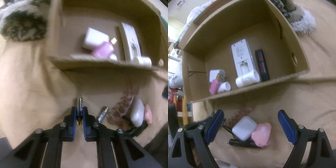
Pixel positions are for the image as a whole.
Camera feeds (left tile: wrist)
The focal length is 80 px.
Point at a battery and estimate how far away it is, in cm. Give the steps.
Location: (79, 110)
Edges: (79, 97), (79, 125)
Apparent span = 125 - 97 = 28 px
Actual span ≈ 4.3 cm
Distance = focal length * actual span / apparent span = 80 * 4.3 / 28 = 12.3 cm
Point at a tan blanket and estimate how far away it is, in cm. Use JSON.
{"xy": [21, 90], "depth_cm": 11.7}
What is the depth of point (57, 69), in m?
0.13
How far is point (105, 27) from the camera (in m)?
0.14
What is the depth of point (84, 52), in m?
0.14
